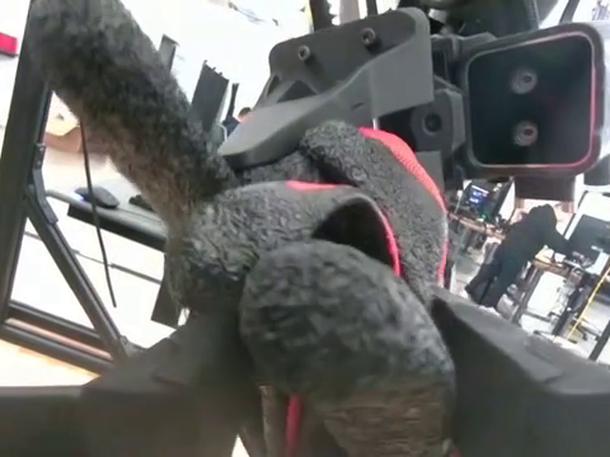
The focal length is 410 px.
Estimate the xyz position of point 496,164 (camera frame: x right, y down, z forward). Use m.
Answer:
(0.075, -0.025, 0.162)

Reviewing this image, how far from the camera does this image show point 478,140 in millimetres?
165

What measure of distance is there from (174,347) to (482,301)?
5.298m

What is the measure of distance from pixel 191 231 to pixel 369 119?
6.7 cm

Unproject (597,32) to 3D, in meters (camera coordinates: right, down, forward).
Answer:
(0.092, -0.062, 0.129)

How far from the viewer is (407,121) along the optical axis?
15.4 cm

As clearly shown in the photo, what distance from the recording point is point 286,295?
7.7cm

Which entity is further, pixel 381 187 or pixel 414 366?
pixel 381 187

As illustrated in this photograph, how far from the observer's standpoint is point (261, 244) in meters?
0.085

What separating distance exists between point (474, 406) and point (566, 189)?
0.107 metres

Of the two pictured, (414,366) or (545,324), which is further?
(545,324)

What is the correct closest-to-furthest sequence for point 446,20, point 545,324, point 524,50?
point 524,50, point 446,20, point 545,324

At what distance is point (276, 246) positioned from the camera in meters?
0.084

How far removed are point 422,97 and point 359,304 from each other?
0.286ft

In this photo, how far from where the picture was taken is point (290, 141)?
0.108 metres

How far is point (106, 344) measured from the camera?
597mm

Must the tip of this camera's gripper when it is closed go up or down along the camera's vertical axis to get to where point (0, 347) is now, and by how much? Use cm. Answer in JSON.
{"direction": "down", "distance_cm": 15.1}

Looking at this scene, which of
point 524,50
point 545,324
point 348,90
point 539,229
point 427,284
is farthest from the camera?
point 545,324

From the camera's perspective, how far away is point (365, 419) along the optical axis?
7.9 centimetres

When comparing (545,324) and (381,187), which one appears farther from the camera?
(545,324)

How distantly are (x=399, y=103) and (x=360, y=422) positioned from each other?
0.316ft

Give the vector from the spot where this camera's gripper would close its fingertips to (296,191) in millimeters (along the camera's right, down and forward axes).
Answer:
(-11, -28, -15)

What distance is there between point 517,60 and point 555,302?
561.7 centimetres

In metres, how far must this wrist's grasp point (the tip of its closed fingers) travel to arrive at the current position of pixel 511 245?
5.006

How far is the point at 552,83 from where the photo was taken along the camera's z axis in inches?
5.56

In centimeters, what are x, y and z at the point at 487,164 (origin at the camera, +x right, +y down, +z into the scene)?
(7.3, -2.6, 16.5)

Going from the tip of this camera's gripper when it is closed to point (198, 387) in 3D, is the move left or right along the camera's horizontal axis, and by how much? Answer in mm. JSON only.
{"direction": "left", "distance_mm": 26}
